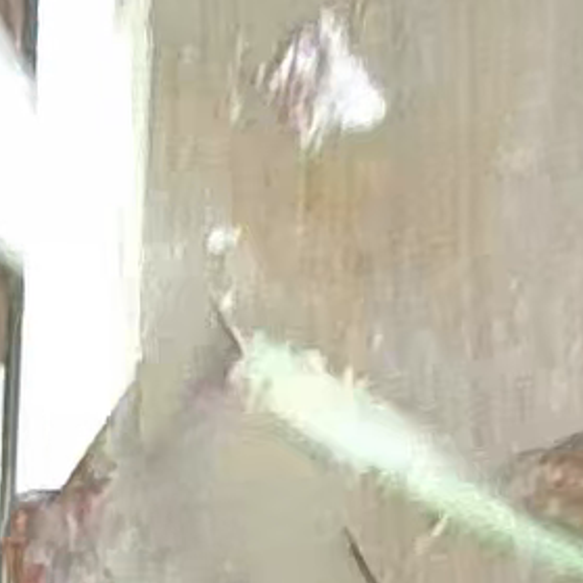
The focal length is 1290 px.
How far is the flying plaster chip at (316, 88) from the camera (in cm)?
119.8
